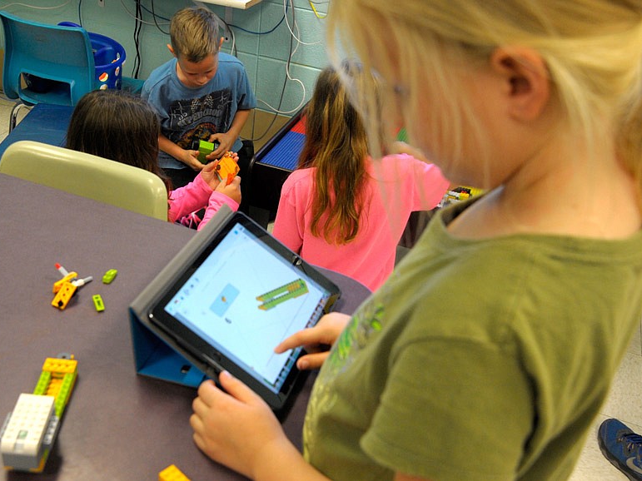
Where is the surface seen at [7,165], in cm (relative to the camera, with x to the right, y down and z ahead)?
(-66, -16, 117)

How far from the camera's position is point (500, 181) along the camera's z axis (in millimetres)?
411

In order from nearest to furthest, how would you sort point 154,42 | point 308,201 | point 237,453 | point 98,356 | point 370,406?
point 370,406, point 237,453, point 98,356, point 308,201, point 154,42

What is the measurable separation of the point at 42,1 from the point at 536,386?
3.51m

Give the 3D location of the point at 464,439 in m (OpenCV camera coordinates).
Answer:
(0.10, 0.14, 0.38)

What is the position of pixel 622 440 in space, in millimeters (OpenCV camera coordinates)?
(912, 606, 1681)

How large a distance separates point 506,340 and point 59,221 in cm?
77

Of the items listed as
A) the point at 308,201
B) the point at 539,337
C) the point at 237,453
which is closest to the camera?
the point at 539,337

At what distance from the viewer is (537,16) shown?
0.32 meters

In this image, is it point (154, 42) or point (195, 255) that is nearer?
point (195, 255)

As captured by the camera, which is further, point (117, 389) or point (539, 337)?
point (117, 389)

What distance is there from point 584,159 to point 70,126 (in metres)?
1.49

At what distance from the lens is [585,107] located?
0.33m

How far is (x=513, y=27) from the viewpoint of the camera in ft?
1.07

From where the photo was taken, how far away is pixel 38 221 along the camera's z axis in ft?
2.90

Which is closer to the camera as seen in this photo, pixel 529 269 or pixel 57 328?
pixel 529 269

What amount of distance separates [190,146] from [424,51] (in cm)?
207

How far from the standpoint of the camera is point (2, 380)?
2.10 feet

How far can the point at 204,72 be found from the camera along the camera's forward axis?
2152 mm

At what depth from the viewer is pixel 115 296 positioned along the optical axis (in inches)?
30.7

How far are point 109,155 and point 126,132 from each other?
0.26 feet

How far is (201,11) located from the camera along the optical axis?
2138 mm
